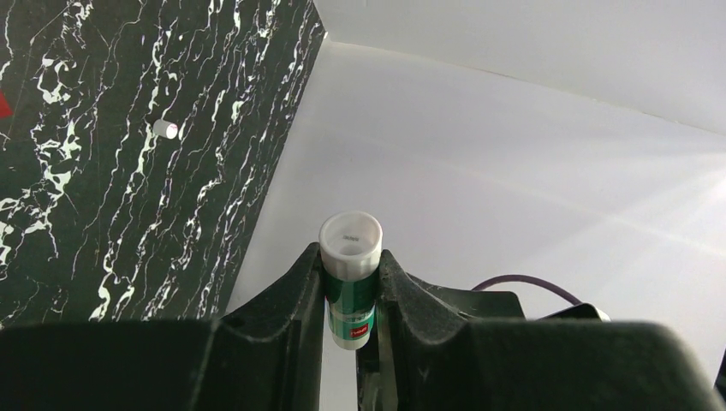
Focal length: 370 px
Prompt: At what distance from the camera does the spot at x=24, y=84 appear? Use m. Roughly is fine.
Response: It's about 0.31 meters away.

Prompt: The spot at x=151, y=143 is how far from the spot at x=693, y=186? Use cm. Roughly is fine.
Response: I'd say 97 centimeters.

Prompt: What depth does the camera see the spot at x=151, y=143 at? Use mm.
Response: I'd say 468 millimeters.

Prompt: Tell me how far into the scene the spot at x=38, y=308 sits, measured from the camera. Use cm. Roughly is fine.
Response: 39 centimeters.

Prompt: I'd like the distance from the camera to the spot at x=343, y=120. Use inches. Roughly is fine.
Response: Depth: 35 inches.

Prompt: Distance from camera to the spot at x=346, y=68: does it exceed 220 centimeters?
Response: No.

